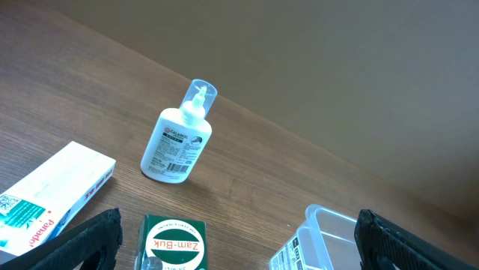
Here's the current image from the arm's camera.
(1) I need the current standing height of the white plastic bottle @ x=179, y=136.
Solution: 0.136 m.
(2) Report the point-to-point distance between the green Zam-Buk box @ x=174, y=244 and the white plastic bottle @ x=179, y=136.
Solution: 0.111 m.
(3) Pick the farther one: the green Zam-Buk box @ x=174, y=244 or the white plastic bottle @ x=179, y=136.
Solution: The white plastic bottle.
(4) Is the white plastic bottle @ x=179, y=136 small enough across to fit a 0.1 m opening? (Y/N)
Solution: Y.
